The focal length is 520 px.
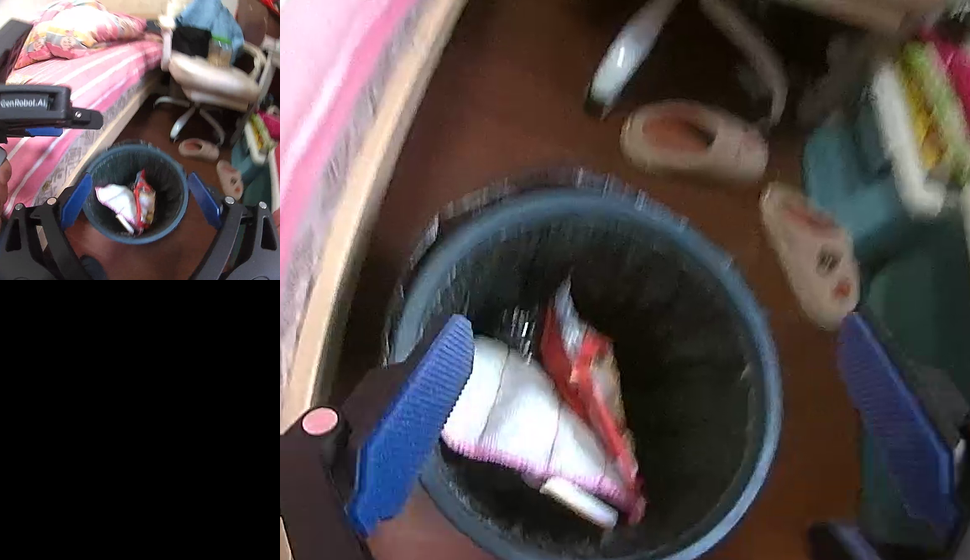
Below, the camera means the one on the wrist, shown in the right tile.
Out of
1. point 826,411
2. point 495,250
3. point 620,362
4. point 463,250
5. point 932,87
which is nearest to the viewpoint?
point 463,250

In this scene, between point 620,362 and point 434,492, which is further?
point 620,362

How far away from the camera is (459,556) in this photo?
0.501 m

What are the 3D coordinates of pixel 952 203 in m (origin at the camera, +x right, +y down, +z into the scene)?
(0.471, -0.091, 0.631)

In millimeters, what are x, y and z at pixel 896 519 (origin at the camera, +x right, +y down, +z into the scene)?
(393, 386, 646)

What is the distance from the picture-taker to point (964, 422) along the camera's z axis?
2.79 inches

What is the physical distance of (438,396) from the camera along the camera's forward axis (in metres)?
0.103

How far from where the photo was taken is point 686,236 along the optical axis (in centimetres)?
38.7

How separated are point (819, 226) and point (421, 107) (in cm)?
64.3

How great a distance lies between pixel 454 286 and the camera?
12.85 inches

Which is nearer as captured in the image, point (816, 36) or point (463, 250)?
point (463, 250)

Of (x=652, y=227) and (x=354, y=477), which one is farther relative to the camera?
(x=652, y=227)

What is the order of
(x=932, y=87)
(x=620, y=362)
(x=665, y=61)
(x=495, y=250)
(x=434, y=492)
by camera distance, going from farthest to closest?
(x=665, y=61)
(x=932, y=87)
(x=620, y=362)
(x=495, y=250)
(x=434, y=492)

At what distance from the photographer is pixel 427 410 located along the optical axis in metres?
0.097

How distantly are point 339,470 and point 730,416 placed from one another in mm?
352

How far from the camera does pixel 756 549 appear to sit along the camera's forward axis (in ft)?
2.090

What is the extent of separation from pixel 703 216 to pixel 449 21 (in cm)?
46.7

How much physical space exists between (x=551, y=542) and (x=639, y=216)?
0.785 ft

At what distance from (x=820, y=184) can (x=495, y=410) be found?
71.7 centimetres

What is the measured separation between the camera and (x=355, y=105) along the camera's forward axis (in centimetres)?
27.0

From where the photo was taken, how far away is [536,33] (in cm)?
76.8

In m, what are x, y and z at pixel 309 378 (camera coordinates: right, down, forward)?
(-0.201, 0.073, 0.285)

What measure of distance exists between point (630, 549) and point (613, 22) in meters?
0.833
